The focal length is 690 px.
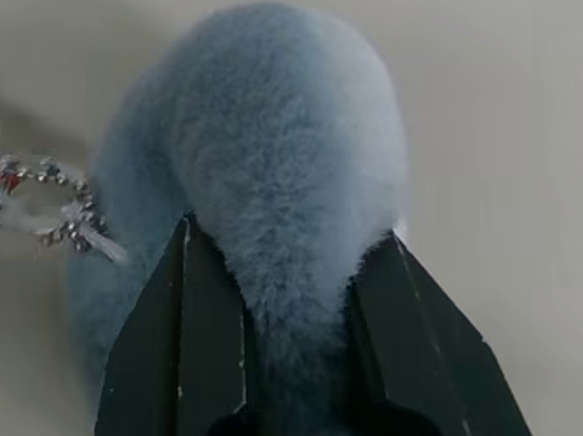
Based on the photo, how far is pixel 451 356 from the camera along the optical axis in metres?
0.07

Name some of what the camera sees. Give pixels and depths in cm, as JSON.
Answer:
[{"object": "blue-grey fuzzy ball", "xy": [267, 122], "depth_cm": 7.9}]

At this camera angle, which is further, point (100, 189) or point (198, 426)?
point (100, 189)

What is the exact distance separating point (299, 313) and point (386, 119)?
2.8cm

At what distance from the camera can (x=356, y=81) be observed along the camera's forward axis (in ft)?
0.28

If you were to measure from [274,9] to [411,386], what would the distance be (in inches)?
1.89

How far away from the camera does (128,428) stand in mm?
62

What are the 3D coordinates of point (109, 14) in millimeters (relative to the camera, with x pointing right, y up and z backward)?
(-39, 44, -142)

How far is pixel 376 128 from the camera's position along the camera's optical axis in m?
0.08

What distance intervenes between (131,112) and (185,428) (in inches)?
2.07

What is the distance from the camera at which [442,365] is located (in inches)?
2.73

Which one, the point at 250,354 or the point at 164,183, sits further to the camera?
the point at 164,183

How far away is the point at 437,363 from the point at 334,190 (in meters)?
0.02

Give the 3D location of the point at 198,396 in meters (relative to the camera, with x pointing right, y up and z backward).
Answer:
(-0.009, -0.016, -0.064)

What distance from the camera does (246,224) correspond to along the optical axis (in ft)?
0.25

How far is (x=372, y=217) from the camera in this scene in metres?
0.08

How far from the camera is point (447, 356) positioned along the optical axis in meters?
0.07
